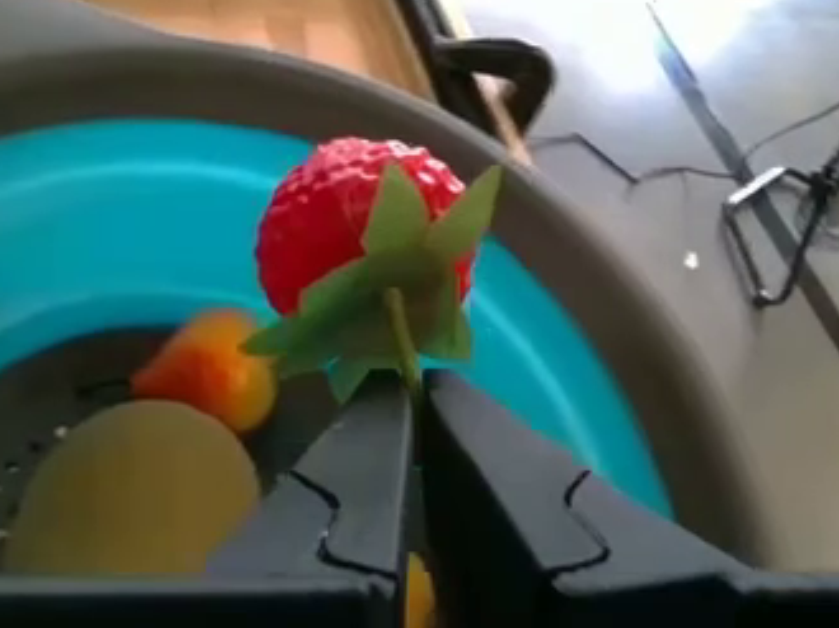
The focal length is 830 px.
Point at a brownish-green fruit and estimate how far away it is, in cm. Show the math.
Pixel: (143, 489)
Opposite edges: (27, 490), (258, 484)
Size in the image = √((258 − 27)² + (490 − 484)²) = 231 px
Physical size ≈ 4.3 cm
Depth = focal length × physical size / size in the image = 830 × 4.3 / 231 = 15.5 cm
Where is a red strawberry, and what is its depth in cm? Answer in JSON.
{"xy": [313, 219], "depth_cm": 11.8}
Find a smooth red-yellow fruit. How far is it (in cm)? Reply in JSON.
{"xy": [202, 372], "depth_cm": 18.1}
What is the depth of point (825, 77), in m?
2.247
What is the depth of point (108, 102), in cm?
16.7
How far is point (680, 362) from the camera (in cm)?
15.8
